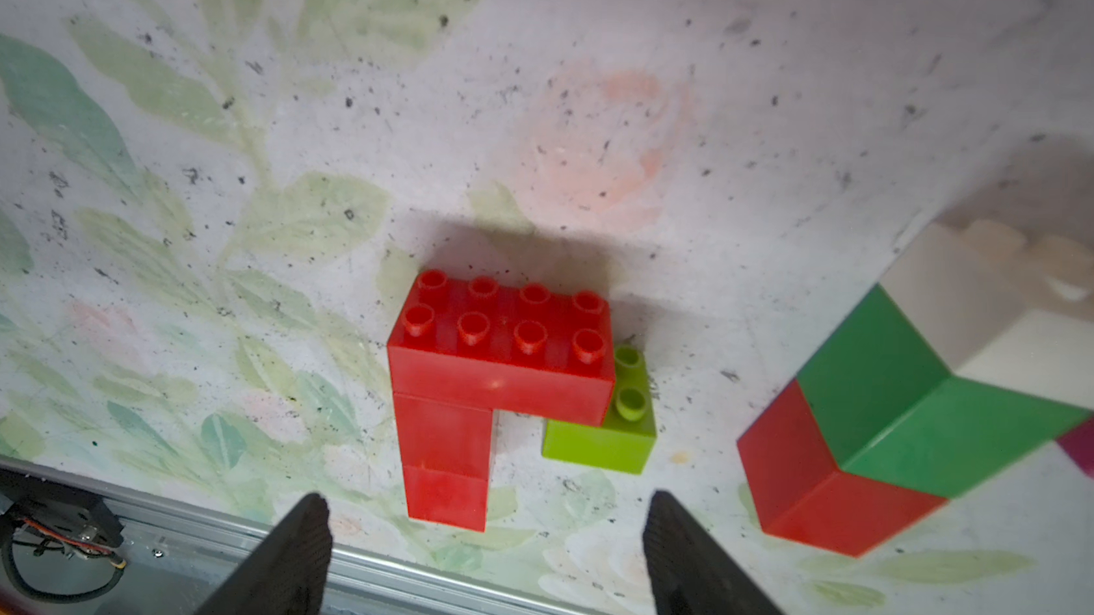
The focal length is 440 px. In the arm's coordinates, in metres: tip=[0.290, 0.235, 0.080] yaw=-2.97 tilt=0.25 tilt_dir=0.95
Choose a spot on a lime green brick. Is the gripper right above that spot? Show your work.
Lime green brick: pixel (604, 442)
Where the gripper would land: (511, 385)
Error right in the image ≈ 0.028 m
Error up in the image ≈ -0.019 m
Image right, in the arm's axes = (cos(yaw), sin(yaw)) = (cos(-2.97), sin(-2.97)) = (-0.985, -0.171)
Image up, in the arm's axes = (-sin(yaw), cos(yaw)) = (0.171, -0.985)
Move = error right × image right + error up × image up = 0.028 × (-0.985, -0.171) + (-0.019) × (0.171, -0.985) = (-0.031, 0.014) m
Target = tip + move = (0.290, 0.235) + (-0.031, 0.014) = (0.259, 0.249) m
Distance to move = √((-0.031)² + 0.014²) = 0.034 m
Lined up (within 0.02 m)? 0.034 ≥ 0.02, so no
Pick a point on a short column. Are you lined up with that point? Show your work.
Short column: pixel (445, 454)
Where the gripper would land: (511, 385)
Error right in the image ≈ -0.021 m
Error up in the image ≈ -0.040 m
Image right, in the arm's axes = (cos(yaw), sin(yaw)) = (cos(-2.97), sin(-2.97)) = (-0.985, -0.171)
Image up, in the arm's axes = (-sin(yaw), cos(yaw)) = (0.171, -0.985)
Move = error right × image right + error up × image up = -0.021 × (-0.985, -0.171) + (-0.040) × (0.171, -0.985) = (0.014, 0.043) m
Target = tip + move = (0.290, 0.235) + (0.014, 0.043) = (0.304, 0.278) m
Distance to move = √(0.014² + 0.043²) = 0.045 m
Lined up (within 0.02 m)? 0.045 ≥ 0.02, so no
